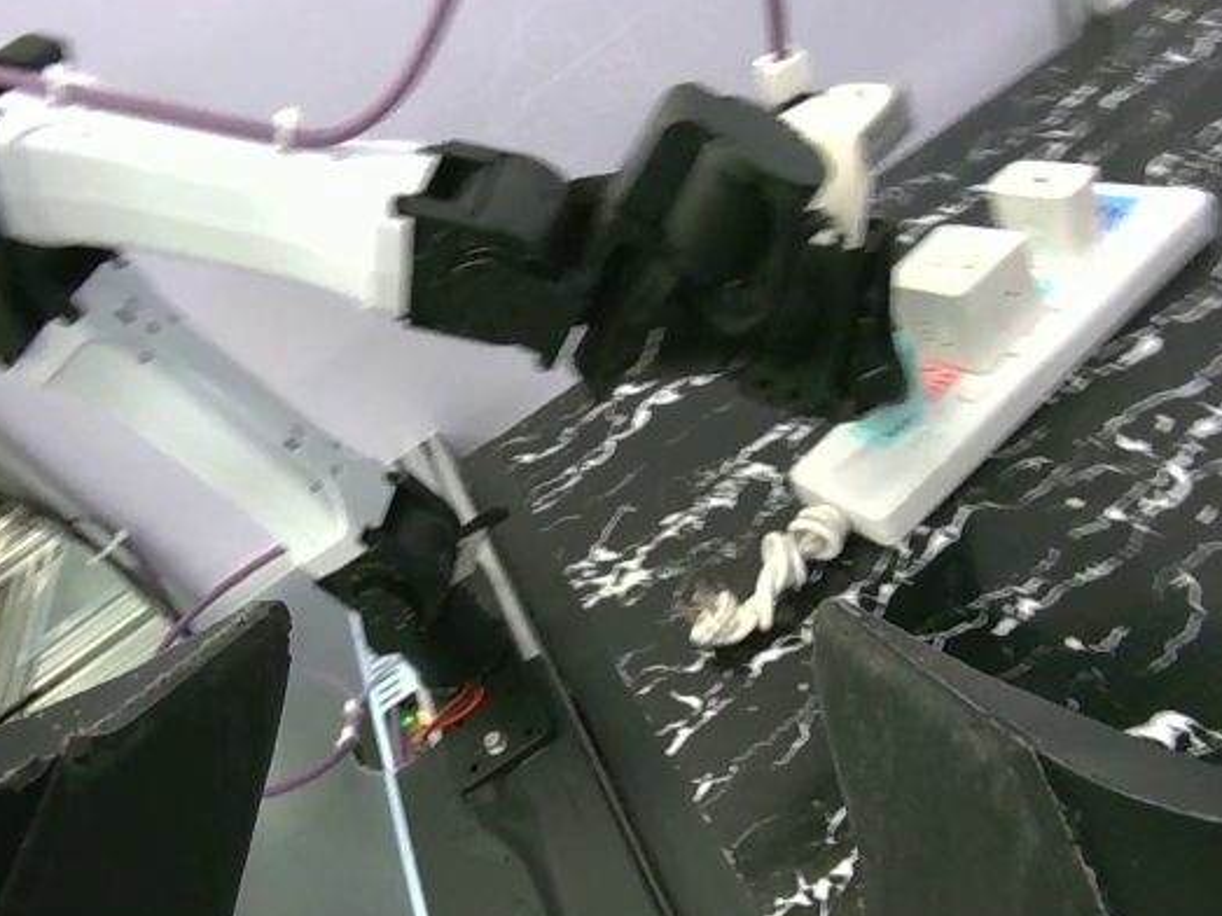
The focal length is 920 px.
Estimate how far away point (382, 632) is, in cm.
55.9
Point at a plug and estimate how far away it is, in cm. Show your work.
Location: (966, 297)
Edges: (967, 227), (967, 370)
Size in pixels = 370 − 227 = 143 px
Physical size ≈ 8.3 cm
Distance from the camera = focal length × physical size / size in pixels = 920 × 8.3 / 143 = 53.4 cm
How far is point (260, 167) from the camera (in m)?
0.370
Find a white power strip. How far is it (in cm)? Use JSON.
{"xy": [889, 466], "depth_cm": 52.7}
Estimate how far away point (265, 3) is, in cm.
66.5
